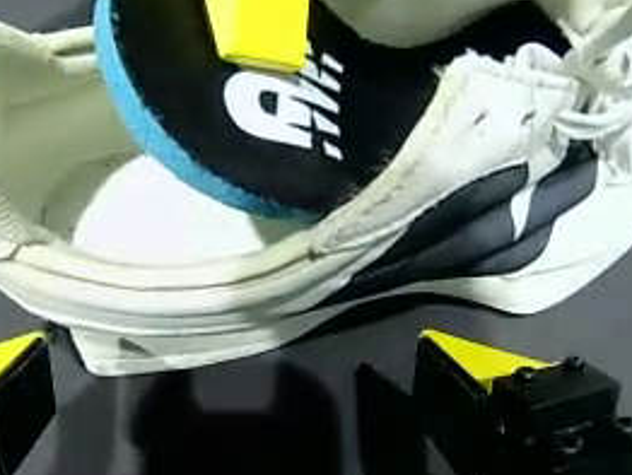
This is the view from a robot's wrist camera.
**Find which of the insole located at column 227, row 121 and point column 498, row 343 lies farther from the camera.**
point column 498, row 343

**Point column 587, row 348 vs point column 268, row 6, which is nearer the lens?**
point column 268, row 6

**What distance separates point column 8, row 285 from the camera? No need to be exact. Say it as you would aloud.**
nine centimetres

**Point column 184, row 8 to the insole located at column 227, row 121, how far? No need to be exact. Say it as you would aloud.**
two centimetres

